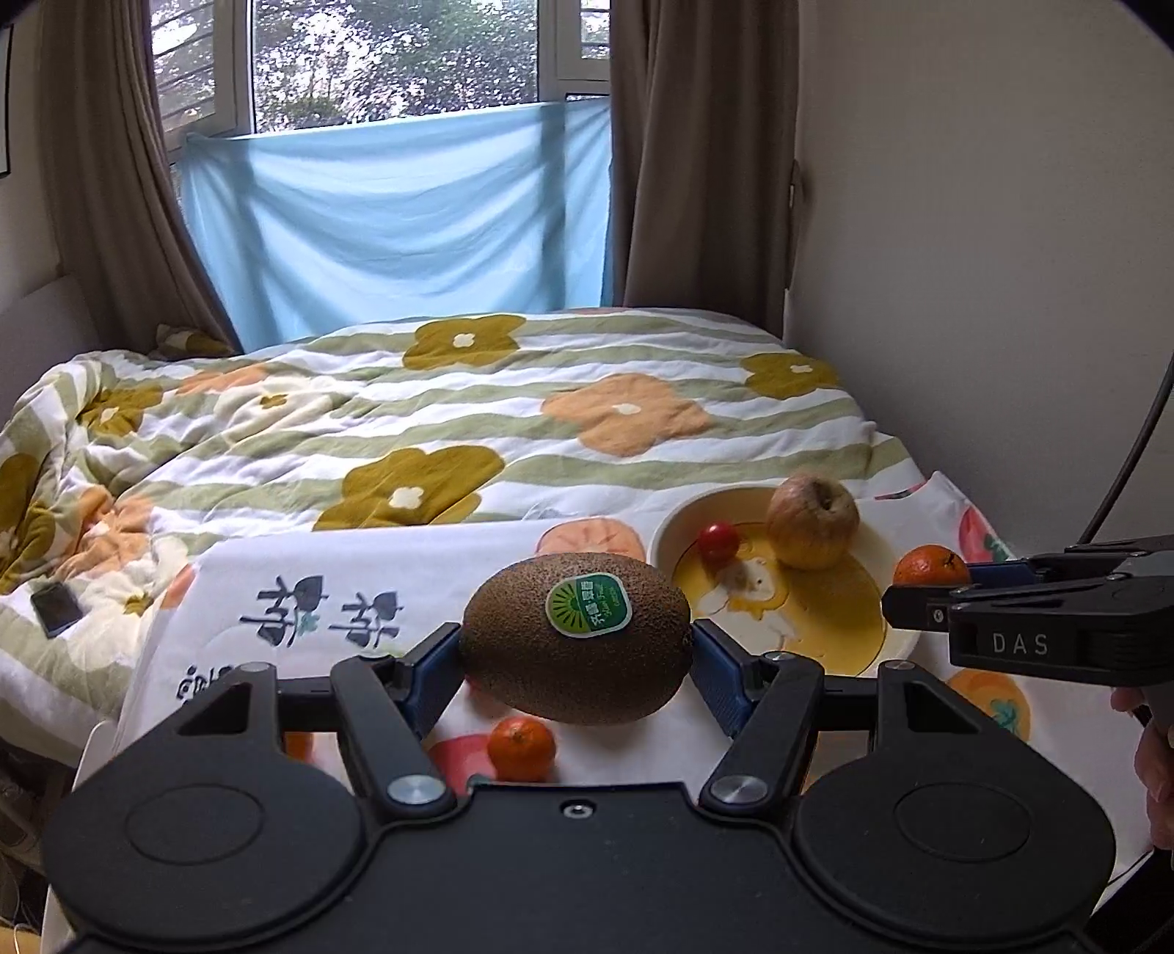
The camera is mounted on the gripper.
In this photo, of the orange @ column 519, row 746 and the cherry tomato @ column 719, row 541, the more distant one is the cherry tomato.
When the kiwi and the apple @ column 813, row 518 are compared by distance to the camera, the closer is the kiwi.
The true width of the kiwi is 57 millimeters.
